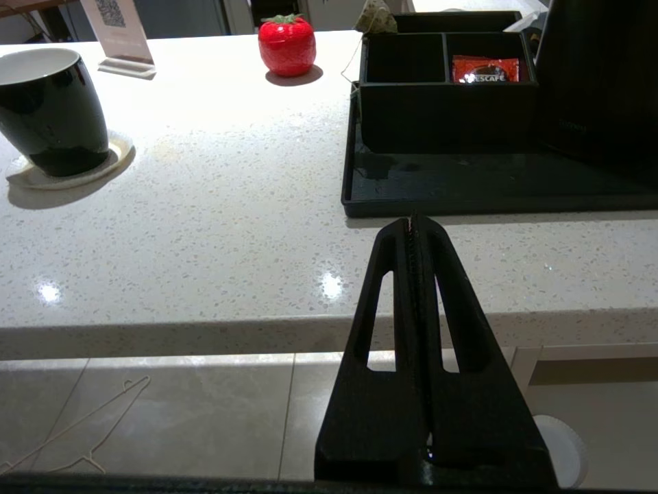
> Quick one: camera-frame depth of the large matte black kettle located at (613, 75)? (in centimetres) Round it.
34
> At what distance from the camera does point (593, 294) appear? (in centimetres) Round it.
28
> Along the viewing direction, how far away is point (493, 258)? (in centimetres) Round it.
31
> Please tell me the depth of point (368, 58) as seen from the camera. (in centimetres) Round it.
44
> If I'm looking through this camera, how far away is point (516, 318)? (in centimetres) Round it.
28
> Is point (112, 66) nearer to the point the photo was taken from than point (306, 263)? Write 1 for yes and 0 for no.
0
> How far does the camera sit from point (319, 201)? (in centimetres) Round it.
37
